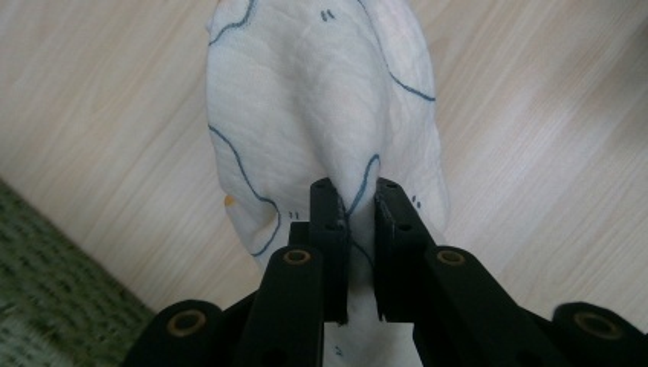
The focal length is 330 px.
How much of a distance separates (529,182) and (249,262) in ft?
0.69

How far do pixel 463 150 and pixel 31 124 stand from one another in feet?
1.06

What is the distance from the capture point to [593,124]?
0.749 ft

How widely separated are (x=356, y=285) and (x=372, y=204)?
0.02 meters

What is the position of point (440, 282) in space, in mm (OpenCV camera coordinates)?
(22, 19, 63)

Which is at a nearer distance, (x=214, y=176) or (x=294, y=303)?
(x=294, y=303)

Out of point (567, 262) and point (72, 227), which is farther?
point (72, 227)

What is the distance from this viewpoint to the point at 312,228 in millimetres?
81

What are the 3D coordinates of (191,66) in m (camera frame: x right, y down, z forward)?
(-0.097, -0.086, 0.242)

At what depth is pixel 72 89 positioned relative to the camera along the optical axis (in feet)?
0.81

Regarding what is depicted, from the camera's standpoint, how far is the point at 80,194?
25.2 cm

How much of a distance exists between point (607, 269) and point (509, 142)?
0.371 ft

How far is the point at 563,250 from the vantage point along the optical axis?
23.3 centimetres

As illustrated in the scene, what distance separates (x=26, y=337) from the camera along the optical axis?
0.18 m

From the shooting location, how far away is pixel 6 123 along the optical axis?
253mm

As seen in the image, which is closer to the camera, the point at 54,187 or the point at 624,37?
the point at 624,37

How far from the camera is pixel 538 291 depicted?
0.24 metres

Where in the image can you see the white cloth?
[321,100]
